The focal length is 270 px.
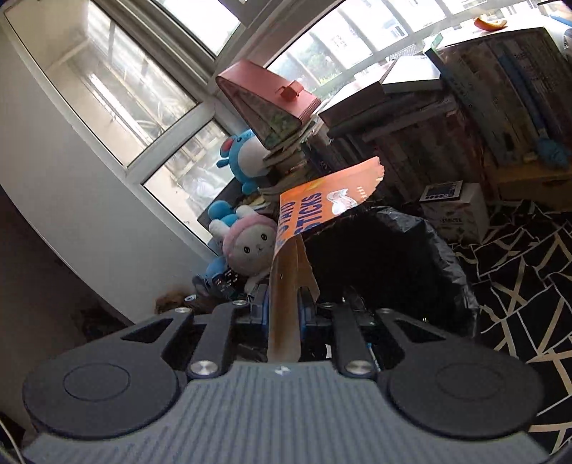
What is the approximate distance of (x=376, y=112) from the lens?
0.42m

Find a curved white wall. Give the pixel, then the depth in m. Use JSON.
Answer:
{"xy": [64, 228], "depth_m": 0.580}

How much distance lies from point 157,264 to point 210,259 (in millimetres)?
174

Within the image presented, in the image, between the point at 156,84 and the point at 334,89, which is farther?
the point at 156,84

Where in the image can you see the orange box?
(322, 203)

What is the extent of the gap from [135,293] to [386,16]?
1.01 meters

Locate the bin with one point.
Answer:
(447,250)

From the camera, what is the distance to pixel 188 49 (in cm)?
74.7

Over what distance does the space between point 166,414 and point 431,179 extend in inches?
21.40

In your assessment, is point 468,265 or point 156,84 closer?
point 468,265

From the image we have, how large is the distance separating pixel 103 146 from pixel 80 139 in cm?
8.8

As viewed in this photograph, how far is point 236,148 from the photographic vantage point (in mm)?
811

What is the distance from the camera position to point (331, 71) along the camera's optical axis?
65.6cm

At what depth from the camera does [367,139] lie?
47.0 cm

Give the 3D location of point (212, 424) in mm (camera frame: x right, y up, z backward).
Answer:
(-13, -37, -39)

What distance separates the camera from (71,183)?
590mm

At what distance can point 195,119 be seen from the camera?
0.83m

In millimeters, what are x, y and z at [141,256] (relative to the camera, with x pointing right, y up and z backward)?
(-421, -82, -706)

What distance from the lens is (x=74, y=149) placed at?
590mm

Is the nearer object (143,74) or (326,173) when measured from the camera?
(326,173)
